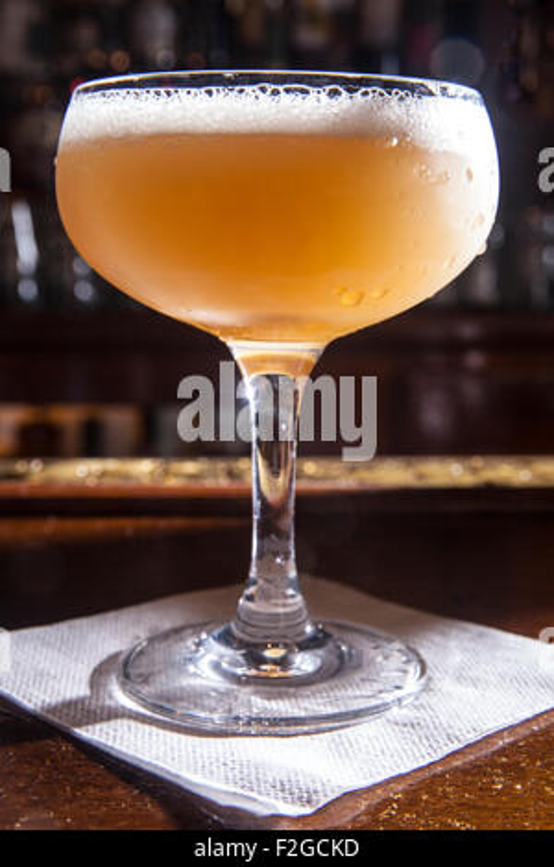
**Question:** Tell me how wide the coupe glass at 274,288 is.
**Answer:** ~7.8 cm

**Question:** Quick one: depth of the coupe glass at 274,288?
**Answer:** ~34.1 cm

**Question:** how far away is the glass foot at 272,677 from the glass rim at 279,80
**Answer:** ~12.5 cm

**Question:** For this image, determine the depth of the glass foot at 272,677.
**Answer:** ~33.7 cm

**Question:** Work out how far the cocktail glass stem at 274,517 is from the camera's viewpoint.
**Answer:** ~36.1 cm

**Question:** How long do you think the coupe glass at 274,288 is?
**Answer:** ~14.0 cm

